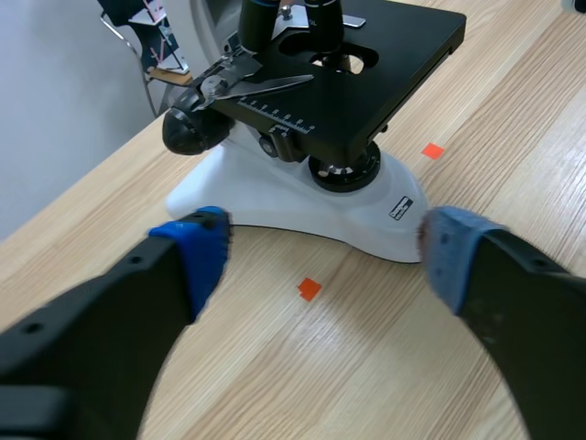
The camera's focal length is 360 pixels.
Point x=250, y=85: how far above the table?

Approx. 18.5 cm.

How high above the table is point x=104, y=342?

Approx. 25.5 cm.

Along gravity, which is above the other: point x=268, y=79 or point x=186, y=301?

Point x=186, y=301.

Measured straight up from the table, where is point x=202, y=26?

Approx. 20.1 cm.

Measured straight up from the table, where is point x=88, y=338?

Approx. 26.0 cm.

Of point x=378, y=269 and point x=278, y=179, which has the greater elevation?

Point x=278, y=179.

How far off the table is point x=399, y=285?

Approx. 0.0 cm.

